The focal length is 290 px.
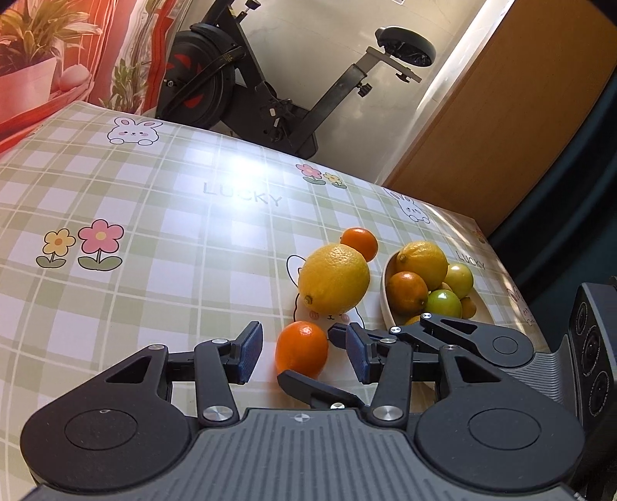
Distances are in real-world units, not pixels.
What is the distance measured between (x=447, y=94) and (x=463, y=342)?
0.594 m

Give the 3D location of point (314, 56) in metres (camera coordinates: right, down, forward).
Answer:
(0.049, -0.858, 0.991)

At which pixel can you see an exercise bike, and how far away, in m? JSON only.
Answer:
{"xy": [270, 89], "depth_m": 0.744}

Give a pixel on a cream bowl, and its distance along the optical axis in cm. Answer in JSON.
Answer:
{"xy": [386, 293], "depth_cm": 26.4}

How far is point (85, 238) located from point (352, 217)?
0.299 m

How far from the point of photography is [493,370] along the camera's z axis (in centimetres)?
7.0

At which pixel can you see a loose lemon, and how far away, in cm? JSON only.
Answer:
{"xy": [334, 279], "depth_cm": 20.7}

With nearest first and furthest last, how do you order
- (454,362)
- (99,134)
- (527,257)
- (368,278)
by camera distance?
(454,362) < (368,278) < (99,134) < (527,257)

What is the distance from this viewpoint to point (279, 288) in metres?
0.239

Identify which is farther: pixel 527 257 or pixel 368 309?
pixel 527 257

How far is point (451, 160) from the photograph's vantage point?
1.874 feet

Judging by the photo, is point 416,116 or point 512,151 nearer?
point 512,151

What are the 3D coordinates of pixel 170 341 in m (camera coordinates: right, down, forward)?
(-0.086, 0.052, 0.170)

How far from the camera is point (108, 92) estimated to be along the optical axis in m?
0.496

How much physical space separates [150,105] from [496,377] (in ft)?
3.725

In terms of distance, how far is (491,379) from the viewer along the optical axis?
67 mm

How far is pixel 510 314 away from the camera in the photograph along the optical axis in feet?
1.305

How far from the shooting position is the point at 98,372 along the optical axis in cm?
13.3

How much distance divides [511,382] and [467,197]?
67.5 centimetres

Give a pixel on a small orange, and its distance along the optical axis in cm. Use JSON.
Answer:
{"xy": [302, 349], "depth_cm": 17.4}

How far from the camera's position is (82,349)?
135 mm
